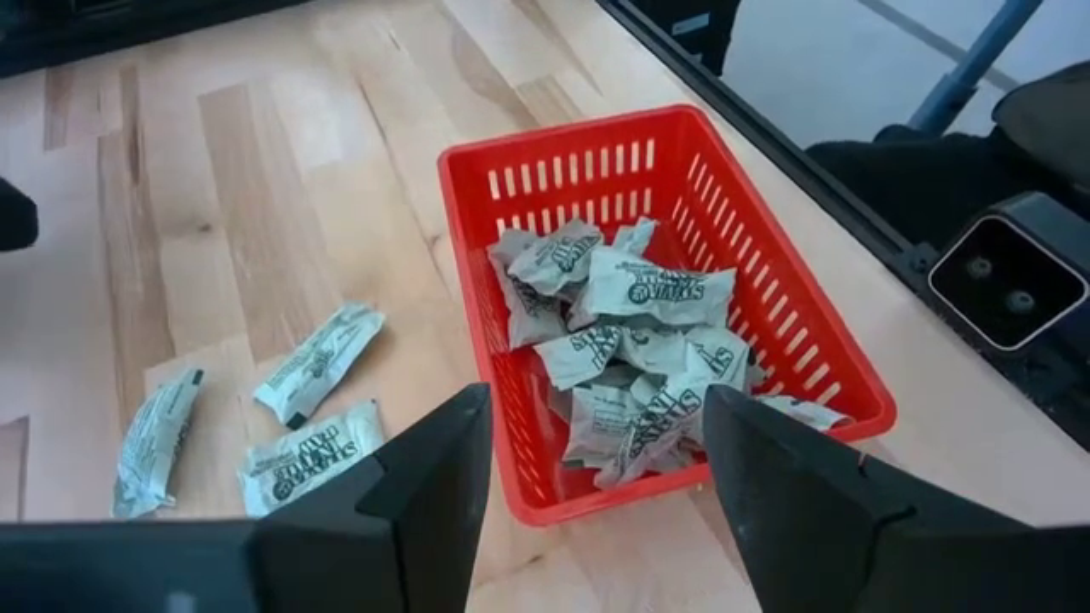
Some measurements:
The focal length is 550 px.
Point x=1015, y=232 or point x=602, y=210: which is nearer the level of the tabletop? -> point x=602, y=210
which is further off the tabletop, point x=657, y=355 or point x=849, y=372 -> point x=849, y=372
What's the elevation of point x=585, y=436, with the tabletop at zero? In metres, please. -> 0.028 m
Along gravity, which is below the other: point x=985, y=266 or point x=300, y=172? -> point x=300, y=172
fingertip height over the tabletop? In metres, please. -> 0.101 m
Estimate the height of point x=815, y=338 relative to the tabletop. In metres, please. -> 0.048 m
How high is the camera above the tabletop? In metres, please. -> 0.203 m
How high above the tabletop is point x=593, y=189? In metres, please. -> 0.028 m
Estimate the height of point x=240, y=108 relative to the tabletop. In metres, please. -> 0.000 m
